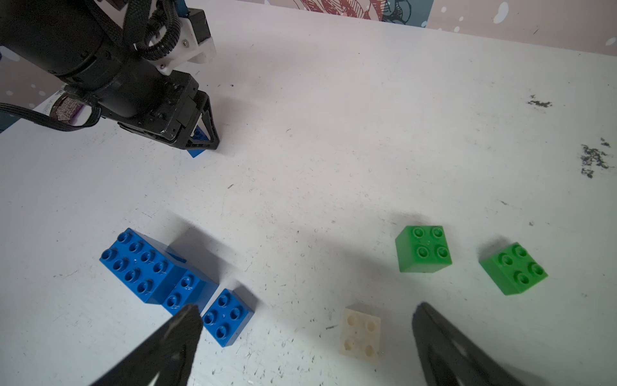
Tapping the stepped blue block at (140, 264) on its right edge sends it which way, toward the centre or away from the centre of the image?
away from the centre

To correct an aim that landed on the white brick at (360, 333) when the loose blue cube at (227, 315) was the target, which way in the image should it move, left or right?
left

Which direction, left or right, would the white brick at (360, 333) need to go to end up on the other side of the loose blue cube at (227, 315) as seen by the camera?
left

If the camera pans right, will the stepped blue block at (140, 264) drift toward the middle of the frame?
no

